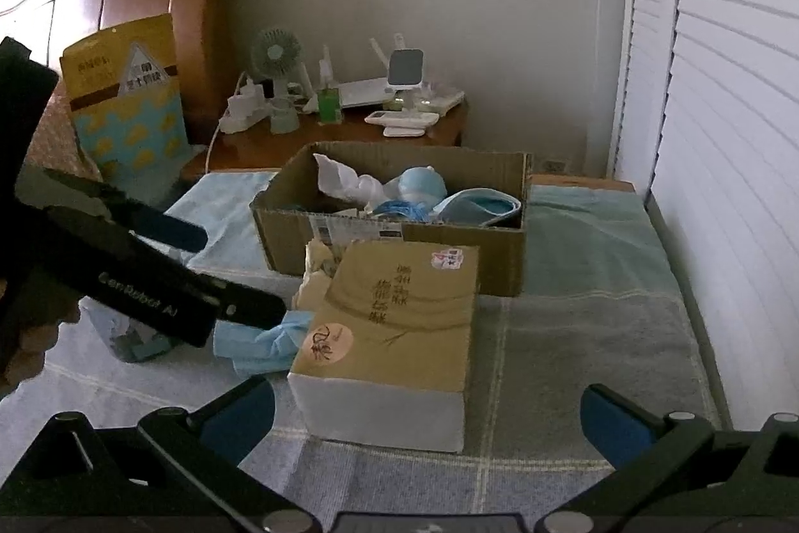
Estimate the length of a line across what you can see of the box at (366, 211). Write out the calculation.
True size ≈ 23.3 cm
Endpoints: (253, 201), (523, 225)
Apparent size = sqrt((523 - 253)^2 + (225 - 201)^2) = 271 px
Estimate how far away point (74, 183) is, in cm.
21.2
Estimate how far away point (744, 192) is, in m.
0.283
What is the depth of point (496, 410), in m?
0.284
